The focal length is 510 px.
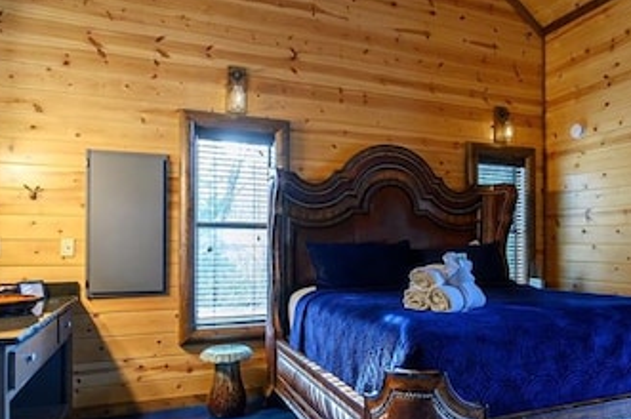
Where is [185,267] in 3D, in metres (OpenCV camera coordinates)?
(-0.92, 0.44, 3.83)

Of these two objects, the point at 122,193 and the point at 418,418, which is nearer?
the point at 418,418

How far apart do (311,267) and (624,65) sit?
3.16 meters

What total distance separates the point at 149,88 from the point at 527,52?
11.6ft

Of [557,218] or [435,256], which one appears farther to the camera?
[557,218]

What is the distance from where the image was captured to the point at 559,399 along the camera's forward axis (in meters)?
2.02

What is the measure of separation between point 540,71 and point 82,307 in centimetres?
461

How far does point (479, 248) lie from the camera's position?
3914 mm

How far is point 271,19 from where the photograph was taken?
13.9ft

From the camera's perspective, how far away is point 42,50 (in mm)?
3733

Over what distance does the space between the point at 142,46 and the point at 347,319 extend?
102 inches

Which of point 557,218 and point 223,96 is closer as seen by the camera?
point 223,96

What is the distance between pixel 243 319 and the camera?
158 inches

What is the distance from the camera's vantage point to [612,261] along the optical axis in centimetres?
415

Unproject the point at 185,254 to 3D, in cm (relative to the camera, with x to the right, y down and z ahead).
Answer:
(-92, 34, 383)

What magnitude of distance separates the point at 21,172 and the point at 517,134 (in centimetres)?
417

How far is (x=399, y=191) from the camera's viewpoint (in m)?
4.23

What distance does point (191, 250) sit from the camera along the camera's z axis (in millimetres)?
3849

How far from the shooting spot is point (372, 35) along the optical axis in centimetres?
446

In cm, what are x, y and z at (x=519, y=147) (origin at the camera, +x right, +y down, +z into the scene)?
(202, -60, 485)

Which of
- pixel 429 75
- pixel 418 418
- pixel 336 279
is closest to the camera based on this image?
pixel 418 418

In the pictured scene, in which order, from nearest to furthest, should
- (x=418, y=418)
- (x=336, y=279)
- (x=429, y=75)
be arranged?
(x=418, y=418), (x=336, y=279), (x=429, y=75)

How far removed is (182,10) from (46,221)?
1812 mm
